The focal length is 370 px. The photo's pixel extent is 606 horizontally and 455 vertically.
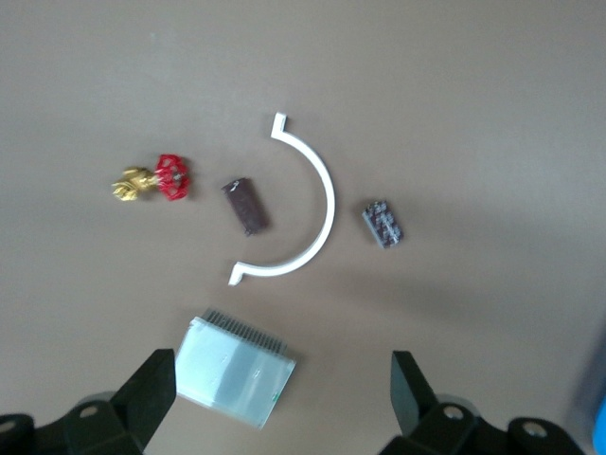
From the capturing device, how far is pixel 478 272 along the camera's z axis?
42.9 centimetres

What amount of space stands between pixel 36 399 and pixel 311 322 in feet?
1.29

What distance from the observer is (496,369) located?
1.483 ft

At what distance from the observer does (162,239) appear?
443 mm

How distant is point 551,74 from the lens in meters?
0.38

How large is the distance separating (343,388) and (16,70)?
1.761 feet

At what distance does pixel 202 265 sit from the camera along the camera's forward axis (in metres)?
0.45

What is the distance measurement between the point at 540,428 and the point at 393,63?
375 mm

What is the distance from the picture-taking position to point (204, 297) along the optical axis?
0.45 metres

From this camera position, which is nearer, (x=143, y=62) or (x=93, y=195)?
(x=143, y=62)

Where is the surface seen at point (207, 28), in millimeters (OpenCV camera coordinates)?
(-105, -217, 391)

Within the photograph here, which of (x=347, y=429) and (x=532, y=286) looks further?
(x=347, y=429)

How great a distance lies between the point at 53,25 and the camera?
0.40m

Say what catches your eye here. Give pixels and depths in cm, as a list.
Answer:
- grey metal box [238, 371]: 43.0 cm

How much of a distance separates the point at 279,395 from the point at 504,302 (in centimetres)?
30.2

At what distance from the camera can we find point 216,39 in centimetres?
39.3

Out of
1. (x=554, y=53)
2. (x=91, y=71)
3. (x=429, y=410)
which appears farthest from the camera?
(x=91, y=71)

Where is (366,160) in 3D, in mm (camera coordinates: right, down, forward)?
(68, -79, 411)
